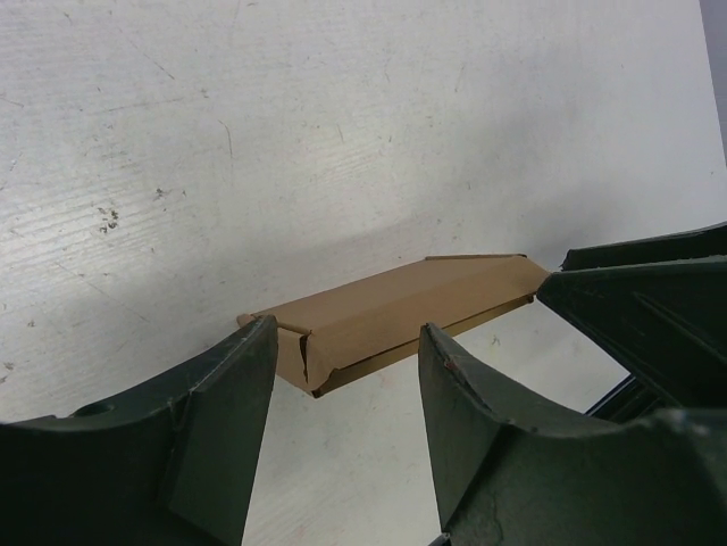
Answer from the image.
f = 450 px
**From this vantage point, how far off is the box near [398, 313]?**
0.195 m

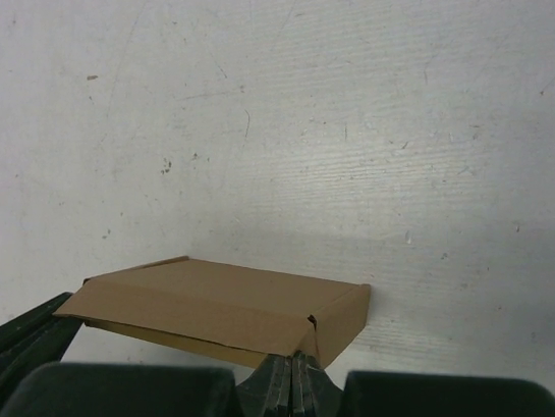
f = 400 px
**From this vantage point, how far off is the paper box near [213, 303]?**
0.180 m

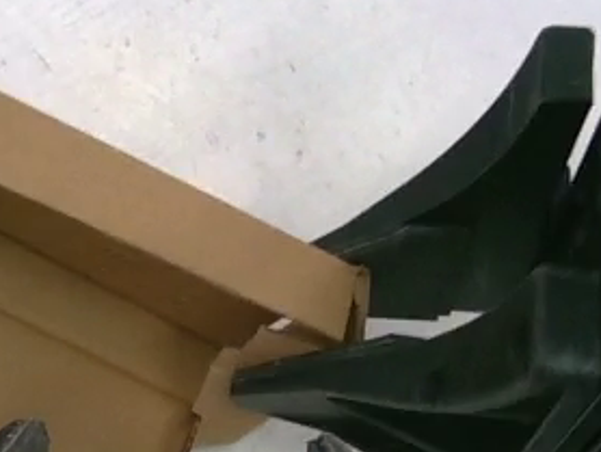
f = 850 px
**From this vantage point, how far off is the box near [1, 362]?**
0.256 m

